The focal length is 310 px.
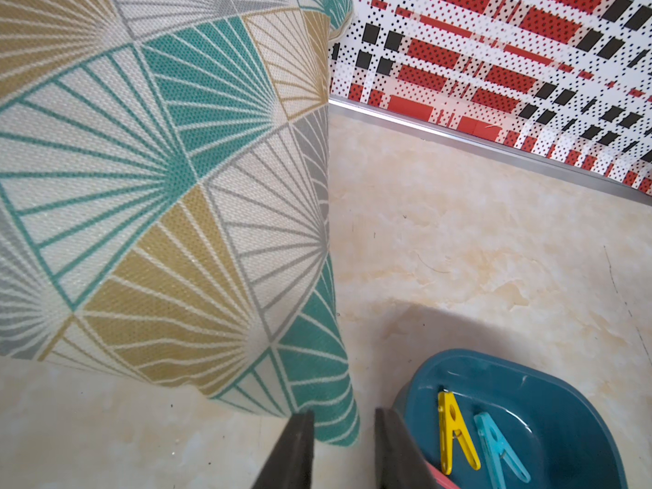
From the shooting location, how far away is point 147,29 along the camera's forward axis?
16.5 cm

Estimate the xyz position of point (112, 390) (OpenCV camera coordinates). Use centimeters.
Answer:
(-15.5, 10.0, 23.3)

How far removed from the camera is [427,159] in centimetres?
41.8

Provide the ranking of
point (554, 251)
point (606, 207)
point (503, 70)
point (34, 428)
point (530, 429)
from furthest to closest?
1. point (606, 207)
2. point (503, 70)
3. point (554, 251)
4. point (530, 429)
5. point (34, 428)

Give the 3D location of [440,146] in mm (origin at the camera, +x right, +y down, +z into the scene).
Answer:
(163, -130, 436)

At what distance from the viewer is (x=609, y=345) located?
13.15 inches

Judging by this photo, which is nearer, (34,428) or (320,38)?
(34,428)

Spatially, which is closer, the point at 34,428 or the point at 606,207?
the point at 34,428

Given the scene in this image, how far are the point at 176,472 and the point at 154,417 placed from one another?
0.039 metres

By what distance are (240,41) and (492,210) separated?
34.4 cm

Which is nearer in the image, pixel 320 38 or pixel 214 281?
pixel 214 281

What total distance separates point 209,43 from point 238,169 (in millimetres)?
77

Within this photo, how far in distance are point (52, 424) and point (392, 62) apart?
49.3 cm

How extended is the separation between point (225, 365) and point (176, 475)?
0.133 meters

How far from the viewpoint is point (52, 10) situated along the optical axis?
0.151 metres

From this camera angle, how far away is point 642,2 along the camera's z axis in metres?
0.330

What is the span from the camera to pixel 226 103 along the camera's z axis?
16.8 centimetres

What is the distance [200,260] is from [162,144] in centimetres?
5.2

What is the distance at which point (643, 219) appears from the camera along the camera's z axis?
0.448 meters

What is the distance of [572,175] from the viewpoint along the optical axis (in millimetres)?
484

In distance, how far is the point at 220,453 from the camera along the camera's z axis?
227mm

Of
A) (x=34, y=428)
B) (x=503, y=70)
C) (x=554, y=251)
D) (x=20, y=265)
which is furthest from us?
(x=503, y=70)

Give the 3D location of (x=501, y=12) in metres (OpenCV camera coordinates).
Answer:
(0.207, -0.255, 0.361)
